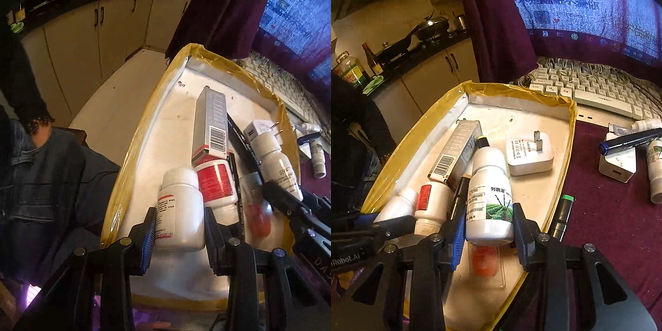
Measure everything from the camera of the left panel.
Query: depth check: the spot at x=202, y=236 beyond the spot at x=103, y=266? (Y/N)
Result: Y
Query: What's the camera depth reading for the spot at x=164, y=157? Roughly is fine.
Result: 15 centimeters
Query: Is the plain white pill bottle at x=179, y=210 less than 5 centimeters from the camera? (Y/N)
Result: N
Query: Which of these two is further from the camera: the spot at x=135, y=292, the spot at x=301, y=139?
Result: the spot at x=301, y=139
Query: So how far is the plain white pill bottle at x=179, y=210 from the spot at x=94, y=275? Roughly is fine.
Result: 7 centimeters
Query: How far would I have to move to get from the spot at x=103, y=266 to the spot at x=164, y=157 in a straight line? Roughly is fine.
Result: 11 centimeters
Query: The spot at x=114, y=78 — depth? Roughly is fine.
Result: 113 centimeters
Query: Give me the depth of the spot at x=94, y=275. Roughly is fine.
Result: 6 centimeters
